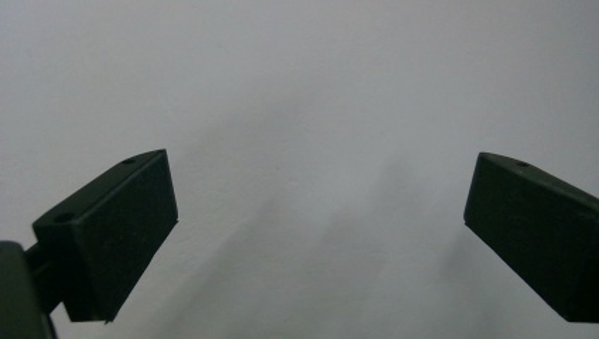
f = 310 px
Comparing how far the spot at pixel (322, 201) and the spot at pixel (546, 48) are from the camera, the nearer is the spot at pixel (322, 201).
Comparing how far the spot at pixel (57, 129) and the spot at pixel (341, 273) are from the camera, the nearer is the spot at pixel (341, 273).
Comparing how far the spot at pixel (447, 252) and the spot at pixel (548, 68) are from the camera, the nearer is the spot at pixel (447, 252).
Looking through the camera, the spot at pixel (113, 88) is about 17 cm away.
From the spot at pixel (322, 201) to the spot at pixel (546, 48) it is 16 cm.
